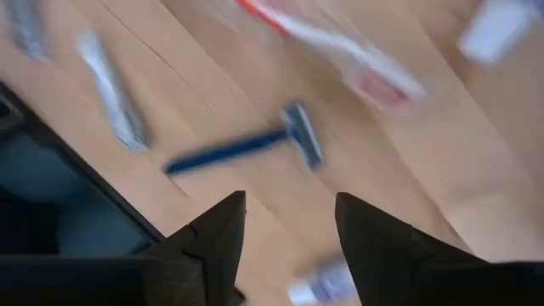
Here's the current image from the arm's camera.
Going to the silver tube at <111, 94> after the red-and-white toothbrush at <340, 51>, would the gripper head left or right? Format: JSON
Answer: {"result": "left"}
When shrinking the frame from the left edge only, which survives the crop longest, the silver tube at <111, 94> or the red-and-white toothbrush at <340, 51>? Format: JSON
Answer: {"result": "the red-and-white toothbrush"}
